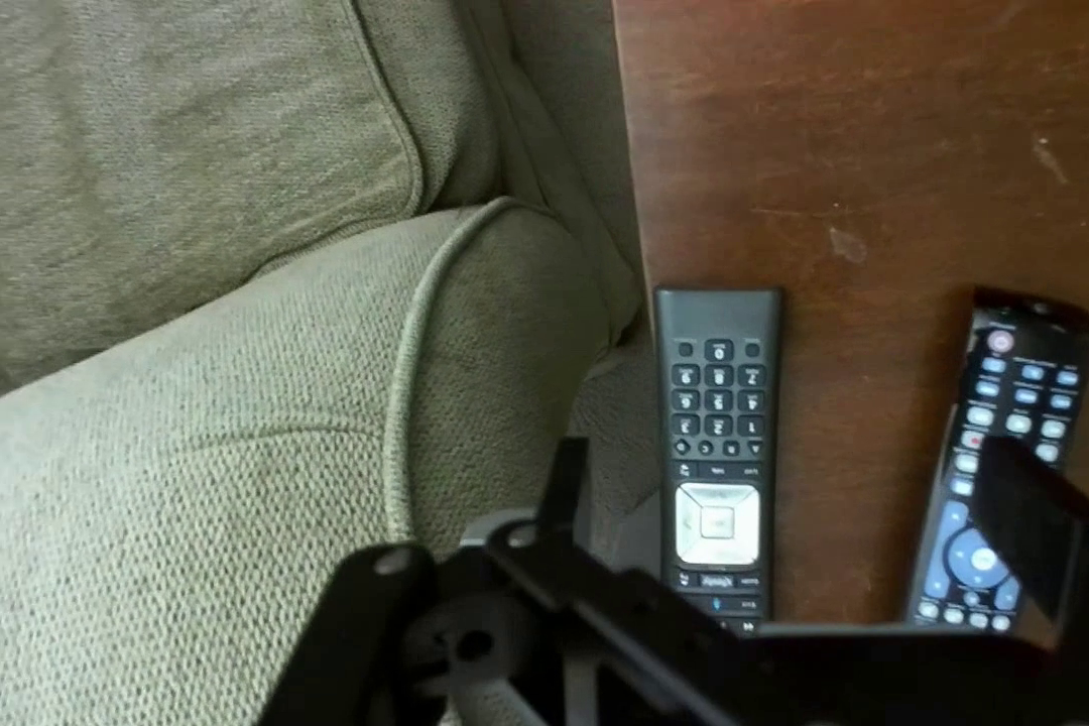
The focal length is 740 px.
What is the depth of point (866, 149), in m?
0.294
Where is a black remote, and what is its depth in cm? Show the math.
Location: (717, 324)
Edge pixels: (664, 460), (774, 461)
Span in the image = sqrt((774 - 664)**2 + (461 - 460)**2) = 110 px
True span ~ 4.4 cm
Depth = focal length * true span / span in the image = 740 * 4.4 / 110 = 29.6 cm
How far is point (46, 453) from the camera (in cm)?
27.4
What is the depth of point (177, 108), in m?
0.453
